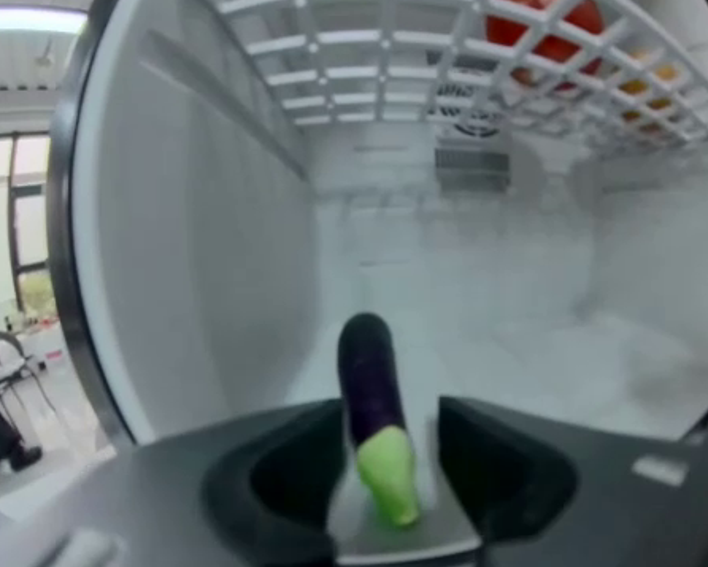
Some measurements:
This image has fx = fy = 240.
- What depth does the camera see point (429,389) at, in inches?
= 5.9
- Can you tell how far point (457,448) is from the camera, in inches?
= 2.9
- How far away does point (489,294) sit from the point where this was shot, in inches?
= 9.4
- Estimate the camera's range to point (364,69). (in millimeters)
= 113
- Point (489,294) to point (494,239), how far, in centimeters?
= 6.2
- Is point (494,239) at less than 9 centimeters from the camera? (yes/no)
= no
